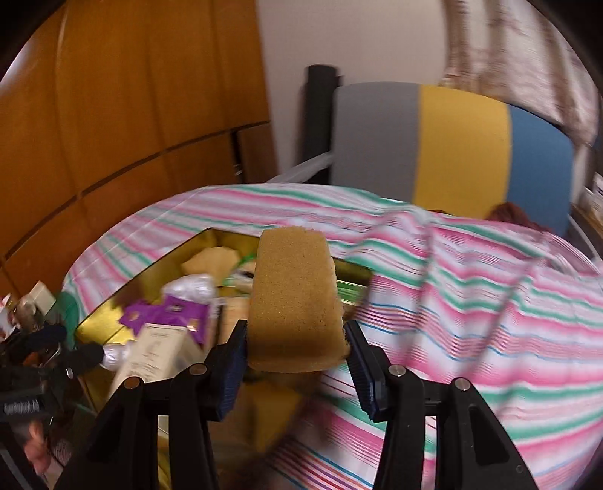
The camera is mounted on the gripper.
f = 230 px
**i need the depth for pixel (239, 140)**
1.044 m

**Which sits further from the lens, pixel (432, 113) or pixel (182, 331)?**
pixel (432, 113)

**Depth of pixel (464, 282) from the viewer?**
0.261 m

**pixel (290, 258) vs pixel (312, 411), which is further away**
pixel (312, 411)

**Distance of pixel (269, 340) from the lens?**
0.100 m

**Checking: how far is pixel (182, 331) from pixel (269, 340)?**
0.120 m

